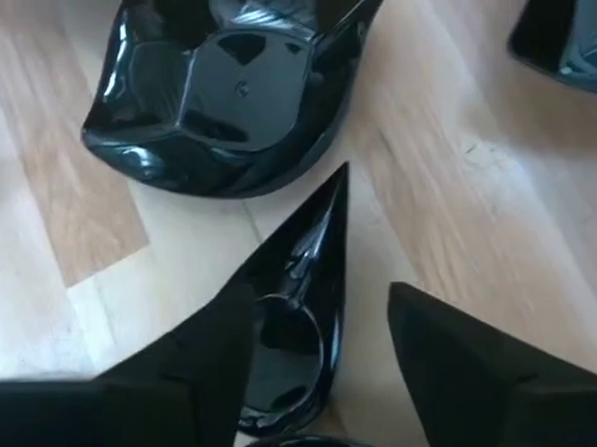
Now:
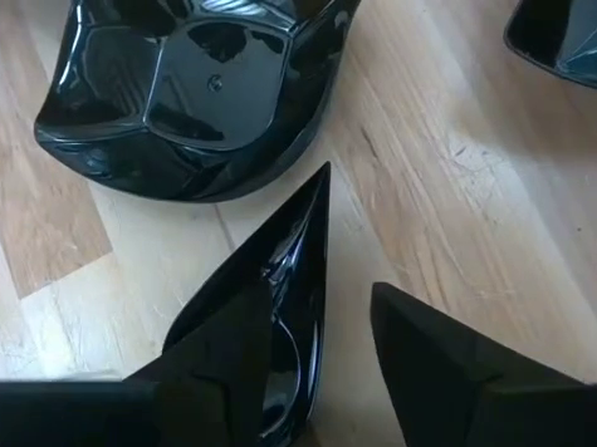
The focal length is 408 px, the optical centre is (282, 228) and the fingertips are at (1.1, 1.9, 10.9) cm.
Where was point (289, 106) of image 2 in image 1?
[311, 109]
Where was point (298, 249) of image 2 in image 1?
[319, 242]
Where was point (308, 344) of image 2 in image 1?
[330, 329]
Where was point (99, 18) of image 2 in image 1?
[142, 35]
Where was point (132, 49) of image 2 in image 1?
[172, 62]
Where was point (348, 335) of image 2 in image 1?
[367, 321]
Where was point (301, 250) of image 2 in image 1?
[322, 243]
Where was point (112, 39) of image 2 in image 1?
[154, 54]
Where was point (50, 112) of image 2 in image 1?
[97, 119]
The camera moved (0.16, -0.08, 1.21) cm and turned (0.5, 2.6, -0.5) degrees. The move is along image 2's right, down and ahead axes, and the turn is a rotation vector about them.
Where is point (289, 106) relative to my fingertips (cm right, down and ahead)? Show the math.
Same point in image 1: (311, 109)
Lens distortion: small
With the camera's turn undone = (311, 109) rotated by (-0.5, -2.6, 0.5) degrees = (293, 113)
Shift in y = 113 − 106 = 7 px, too small to triangulate
Estimated depth ≈ 12.4 cm
Right of the camera = (x − centre x) × depth ÷ focal length = (289 − 282) × 12.4 ÷ 408 = 0.2 cm
Down from the camera = (y − centre y) × depth ÷ focal length = (106 − 228) × 12.4 ÷ 408 = -3.7 cm
From the fingertips = (right, down, depth) − fingertips = (0.2, -3.7, 12.4) − (1.1, 1.9, 10.9) = (-0.9, -5.6, 1.5) cm
Would the fingertips close on that exact spot? no
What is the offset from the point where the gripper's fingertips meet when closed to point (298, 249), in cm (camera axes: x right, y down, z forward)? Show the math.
Same point in image 1: (319, 242)
Lens distortion: small
With the camera's turn undone = (319, 242) rotated by (-0.5, -2.6, 0.5) degrees = (300, 246)
Shift in y = 246 − 249 = -3 px, too small to triangulate
Estimated depth ≈ 11.3 cm
Right of the camera = (x − centre x) × depth ÷ focal length = (298 − 282) × 11.3 ÷ 408 = 0.4 cm
Down from the camera = (y − centre y) × depth ÷ focal length = (249 − 228) × 11.3 ÷ 408 = 0.6 cm
From the fingertips = (right, down, depth) − fingertips = (0.4, 0.6, 11.3) − (1.1, 1.9, 10.9) = (-0.7, -1.3, 0.4) cm
Would the fingertips close on that exact spot? maybe
